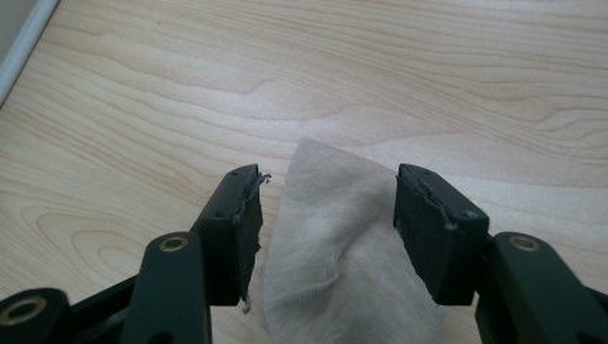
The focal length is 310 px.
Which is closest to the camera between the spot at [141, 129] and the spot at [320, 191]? I'd say the spot at [320, 191].
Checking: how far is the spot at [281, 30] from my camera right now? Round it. 0.19 m or so.
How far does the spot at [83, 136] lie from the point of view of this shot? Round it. 0.20 m from the camera.
